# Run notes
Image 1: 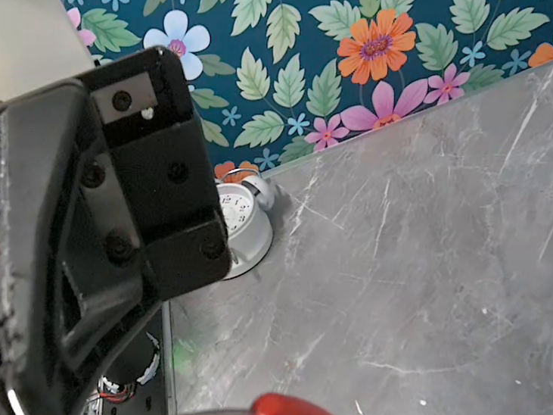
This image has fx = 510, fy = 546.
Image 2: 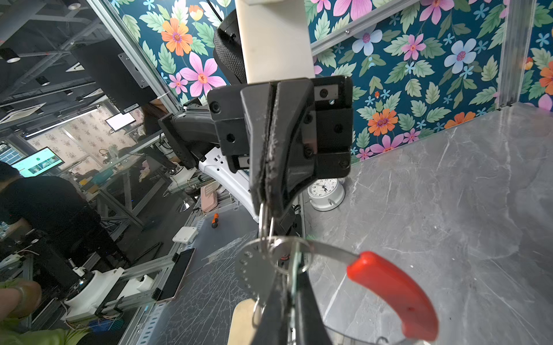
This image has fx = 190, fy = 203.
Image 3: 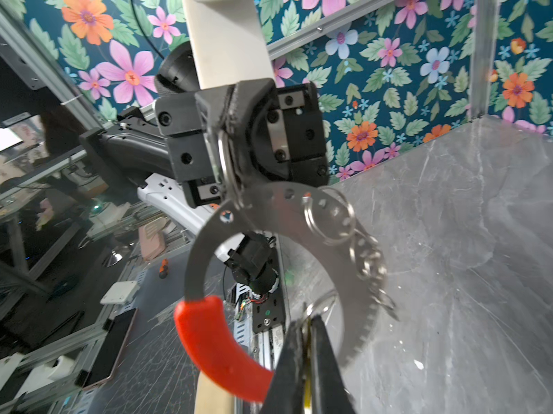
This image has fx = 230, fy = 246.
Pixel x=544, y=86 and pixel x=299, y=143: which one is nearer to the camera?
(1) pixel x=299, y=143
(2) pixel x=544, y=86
(1)
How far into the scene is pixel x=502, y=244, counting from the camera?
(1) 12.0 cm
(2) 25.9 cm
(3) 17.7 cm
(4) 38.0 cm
(4)
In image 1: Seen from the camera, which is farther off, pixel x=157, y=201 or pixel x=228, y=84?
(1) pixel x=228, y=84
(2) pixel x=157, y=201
(1)
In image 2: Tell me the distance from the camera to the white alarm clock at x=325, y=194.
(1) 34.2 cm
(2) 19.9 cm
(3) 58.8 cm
(3)
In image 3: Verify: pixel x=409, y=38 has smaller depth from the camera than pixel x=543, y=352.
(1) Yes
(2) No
(2)
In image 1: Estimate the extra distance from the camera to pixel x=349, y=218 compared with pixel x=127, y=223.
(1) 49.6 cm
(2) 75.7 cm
(1)
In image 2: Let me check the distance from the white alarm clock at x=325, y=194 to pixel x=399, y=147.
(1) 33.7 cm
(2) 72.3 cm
(1)
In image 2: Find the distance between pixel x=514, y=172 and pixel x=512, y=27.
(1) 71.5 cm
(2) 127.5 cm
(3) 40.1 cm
(3)
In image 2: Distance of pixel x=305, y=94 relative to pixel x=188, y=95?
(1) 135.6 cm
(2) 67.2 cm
(2)
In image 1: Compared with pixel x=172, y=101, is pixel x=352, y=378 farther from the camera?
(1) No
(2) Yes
(2)
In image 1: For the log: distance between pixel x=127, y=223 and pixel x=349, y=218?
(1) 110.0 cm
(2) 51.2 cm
(2)
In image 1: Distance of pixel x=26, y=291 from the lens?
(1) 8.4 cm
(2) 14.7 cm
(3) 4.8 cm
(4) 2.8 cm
(1)
